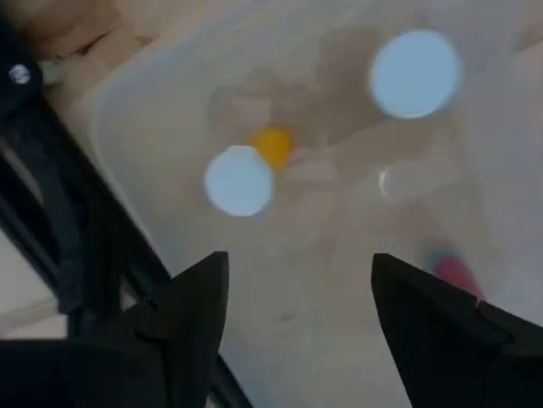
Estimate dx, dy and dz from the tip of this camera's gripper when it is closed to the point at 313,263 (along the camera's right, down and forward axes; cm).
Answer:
(1.5, 1.6, 11.2)

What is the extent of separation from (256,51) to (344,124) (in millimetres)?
57

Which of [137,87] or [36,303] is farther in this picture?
[36,303]

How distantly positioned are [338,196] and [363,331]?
0.094m

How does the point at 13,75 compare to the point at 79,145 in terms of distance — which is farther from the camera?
the point at 79,145

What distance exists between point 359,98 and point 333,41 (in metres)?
0.030

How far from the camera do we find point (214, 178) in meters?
0.138

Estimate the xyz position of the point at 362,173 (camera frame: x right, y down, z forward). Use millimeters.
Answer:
(49, -16, 196)

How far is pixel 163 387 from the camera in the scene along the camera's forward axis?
0.192 ft

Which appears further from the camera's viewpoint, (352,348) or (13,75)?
(352,348)

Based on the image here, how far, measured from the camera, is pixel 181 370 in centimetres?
6.7

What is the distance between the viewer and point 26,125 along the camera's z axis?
0.653ft

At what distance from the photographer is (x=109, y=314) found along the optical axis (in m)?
0.191

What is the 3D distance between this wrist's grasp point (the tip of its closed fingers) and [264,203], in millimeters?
37

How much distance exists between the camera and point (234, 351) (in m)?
0.259

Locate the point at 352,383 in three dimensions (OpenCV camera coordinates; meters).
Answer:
(0.056, 0.125, 0.252)

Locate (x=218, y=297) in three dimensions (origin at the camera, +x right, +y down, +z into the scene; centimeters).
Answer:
(-1.3, 2.4, 9.3)

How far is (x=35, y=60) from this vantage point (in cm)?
18.9

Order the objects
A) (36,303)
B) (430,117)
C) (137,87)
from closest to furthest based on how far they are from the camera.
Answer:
(430,117) < (137,87) < (36,303)

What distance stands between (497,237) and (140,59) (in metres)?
0.214

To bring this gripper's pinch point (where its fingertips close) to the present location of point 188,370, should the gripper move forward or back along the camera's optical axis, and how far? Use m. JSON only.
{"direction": "back", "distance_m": 0.038}

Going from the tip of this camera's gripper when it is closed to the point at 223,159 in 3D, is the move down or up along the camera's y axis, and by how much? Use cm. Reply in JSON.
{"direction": "up", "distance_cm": 3.7}

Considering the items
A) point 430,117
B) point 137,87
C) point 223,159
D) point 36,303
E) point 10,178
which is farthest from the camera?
point 36,303

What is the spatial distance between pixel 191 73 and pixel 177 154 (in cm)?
4.6

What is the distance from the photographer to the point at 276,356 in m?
0.254

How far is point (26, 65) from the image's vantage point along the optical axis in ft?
0.609

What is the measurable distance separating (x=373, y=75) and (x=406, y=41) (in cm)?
1.3
